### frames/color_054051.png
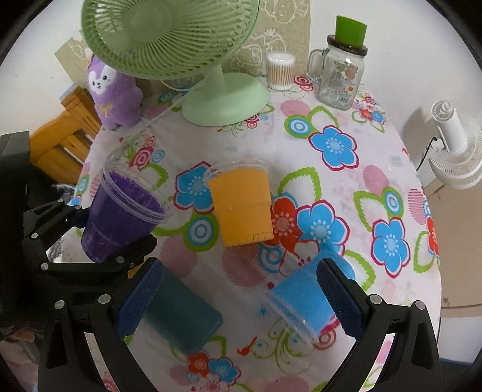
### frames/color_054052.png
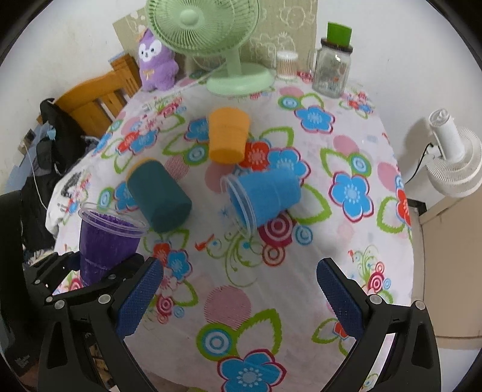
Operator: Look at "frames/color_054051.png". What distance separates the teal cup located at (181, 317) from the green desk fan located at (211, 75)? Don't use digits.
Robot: Thirty-five centimetres
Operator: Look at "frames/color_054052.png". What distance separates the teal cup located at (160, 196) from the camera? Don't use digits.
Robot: Twenty-two centimetres
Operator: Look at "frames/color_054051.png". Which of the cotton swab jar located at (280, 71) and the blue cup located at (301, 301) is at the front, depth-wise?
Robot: The blue cup
